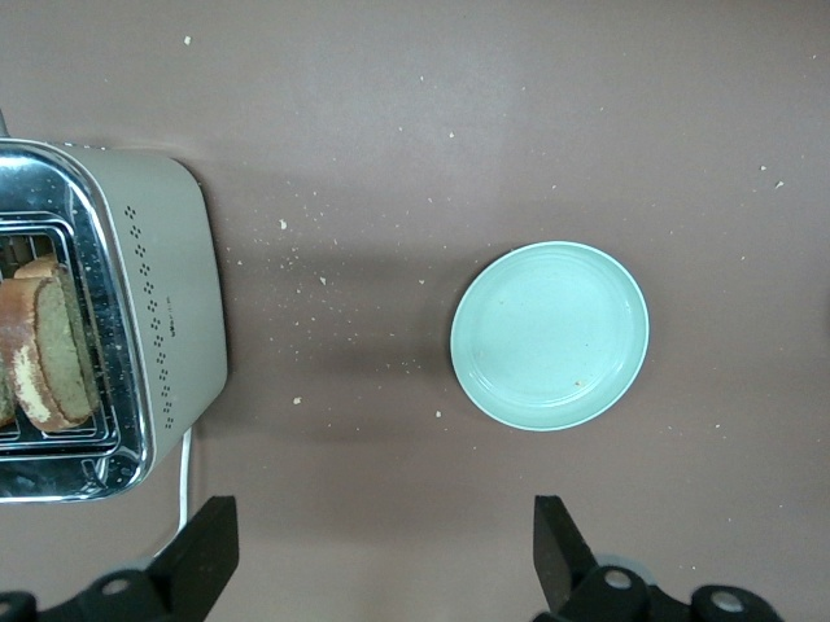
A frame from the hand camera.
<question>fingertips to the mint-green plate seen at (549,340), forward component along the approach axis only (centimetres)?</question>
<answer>35.6 cm</answer>
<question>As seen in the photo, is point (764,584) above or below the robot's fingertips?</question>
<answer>Below</answer>
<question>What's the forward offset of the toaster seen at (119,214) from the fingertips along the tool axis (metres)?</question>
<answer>0.171 m</answer>
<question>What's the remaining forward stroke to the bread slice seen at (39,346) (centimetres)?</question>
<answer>12.2 cm</answer>
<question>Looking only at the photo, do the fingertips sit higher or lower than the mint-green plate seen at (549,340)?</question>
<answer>Lower</answer>
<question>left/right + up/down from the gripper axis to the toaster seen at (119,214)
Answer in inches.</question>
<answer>Left: 7.3 in; up: 4.5 in</answer>
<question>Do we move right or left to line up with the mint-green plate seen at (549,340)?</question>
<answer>Right</answer>
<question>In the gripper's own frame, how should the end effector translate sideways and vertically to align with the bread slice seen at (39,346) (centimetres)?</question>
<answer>Left: 20.6 cm; up: 3.4 cm</answer>
